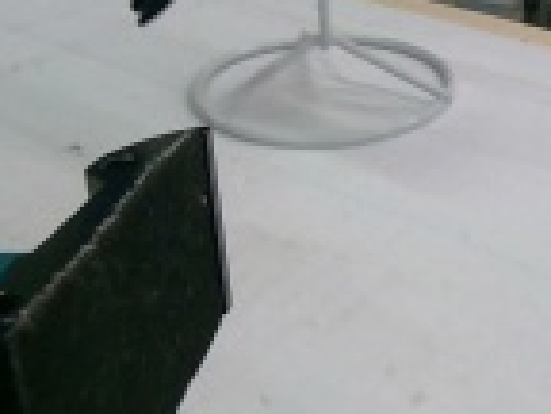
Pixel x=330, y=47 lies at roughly 48.7 centimeters from the camera.
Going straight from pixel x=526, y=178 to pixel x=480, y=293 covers 8.4 centimeters.
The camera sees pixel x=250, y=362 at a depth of 27.2 centimeters.
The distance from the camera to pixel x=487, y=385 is 24.9 centimeters.
